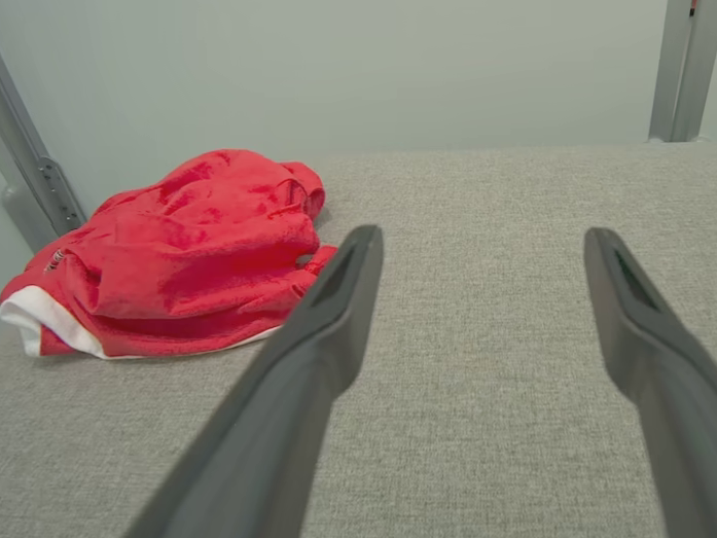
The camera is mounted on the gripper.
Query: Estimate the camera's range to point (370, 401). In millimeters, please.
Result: 230 mm.
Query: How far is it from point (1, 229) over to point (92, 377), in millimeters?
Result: 626 mm.
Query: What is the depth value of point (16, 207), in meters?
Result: 0.796 m.
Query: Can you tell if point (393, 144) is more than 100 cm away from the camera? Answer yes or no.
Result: No.
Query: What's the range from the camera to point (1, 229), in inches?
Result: 31.0 in.
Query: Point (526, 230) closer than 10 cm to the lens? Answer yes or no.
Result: No.
